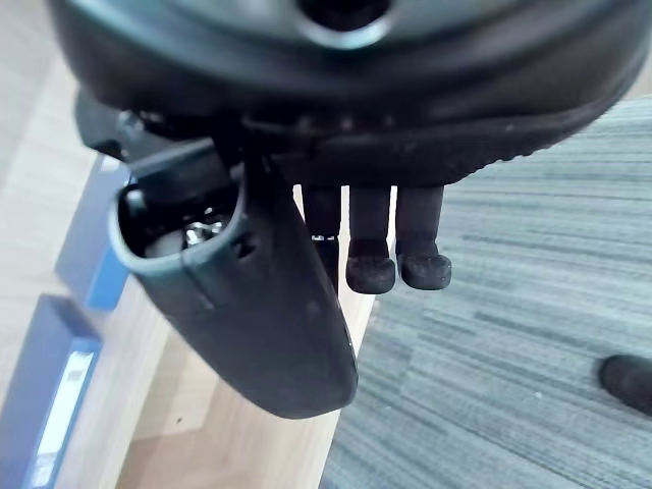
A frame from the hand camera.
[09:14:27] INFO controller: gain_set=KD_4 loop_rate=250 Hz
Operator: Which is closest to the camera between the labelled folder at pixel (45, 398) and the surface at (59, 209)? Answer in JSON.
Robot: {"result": "labelled folder at pixel (45, 398)"}
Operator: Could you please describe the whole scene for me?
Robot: A black robotic hand with several fingers hangs down from the top of the view. On the left are pale wooden surfaces with two blue, folder-like items, one of which has a white label. On the right is a grey, streaky-patterned floor with a dark rounded object at the edge.
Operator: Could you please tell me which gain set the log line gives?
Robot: The gain set is KD_4.
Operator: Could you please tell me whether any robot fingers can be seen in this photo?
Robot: Yes, they can.
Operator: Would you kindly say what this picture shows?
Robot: It shows a close view of a black robotic hand above a grey floor, next to pale wood and blue folder-like items.
